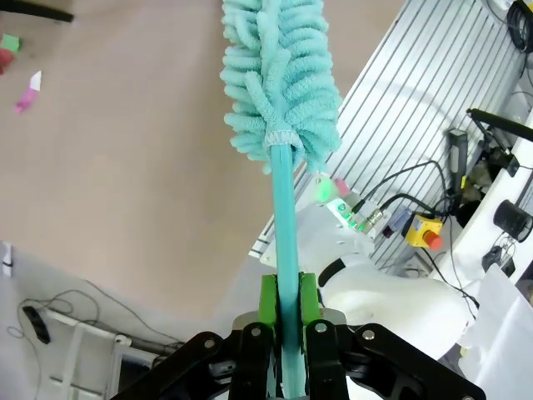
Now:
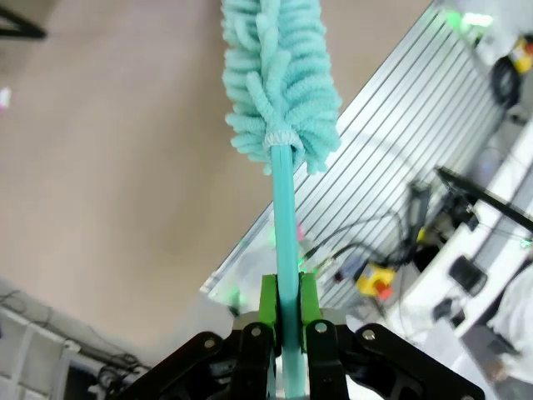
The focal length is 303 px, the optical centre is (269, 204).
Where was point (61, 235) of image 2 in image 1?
[107, 210]
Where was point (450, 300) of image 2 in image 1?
[499, 248]
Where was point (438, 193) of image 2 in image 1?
[475, 140]
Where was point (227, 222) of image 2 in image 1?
hidden
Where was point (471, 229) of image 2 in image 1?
[512, 174]
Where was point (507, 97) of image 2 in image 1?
[526, 41]
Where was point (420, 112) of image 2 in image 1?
[446, 60]
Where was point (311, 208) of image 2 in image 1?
[353, 163]
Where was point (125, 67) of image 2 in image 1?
[158, 36]
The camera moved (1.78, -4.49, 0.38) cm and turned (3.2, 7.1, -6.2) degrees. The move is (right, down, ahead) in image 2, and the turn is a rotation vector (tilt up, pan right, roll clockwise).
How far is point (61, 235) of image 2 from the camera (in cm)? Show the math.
Match in image 1: (107, 210)
Lens distortion: too large to triangulate
Estimated depth ~ 37.7 cm
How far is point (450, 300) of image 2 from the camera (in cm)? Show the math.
Match in image 1: (499, 248)
Lens distortion: too large to triangulate
Estimated depth ~ 77.0 cm
